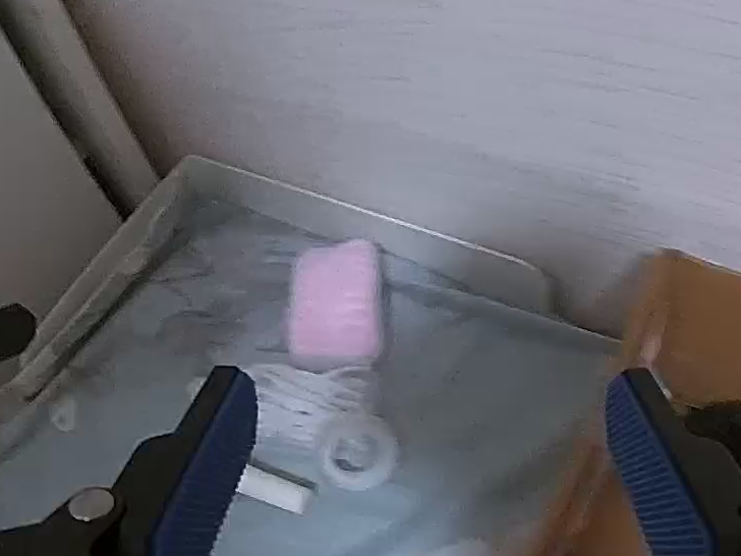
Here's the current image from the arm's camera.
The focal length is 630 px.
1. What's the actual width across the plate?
This image doesn't seem to have a plate in it.
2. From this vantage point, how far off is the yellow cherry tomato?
There isn't a yellow cherry tomato in this view.
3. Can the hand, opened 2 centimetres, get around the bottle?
I don't see any bottle in this image.
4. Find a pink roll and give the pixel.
(x=338, y=304)
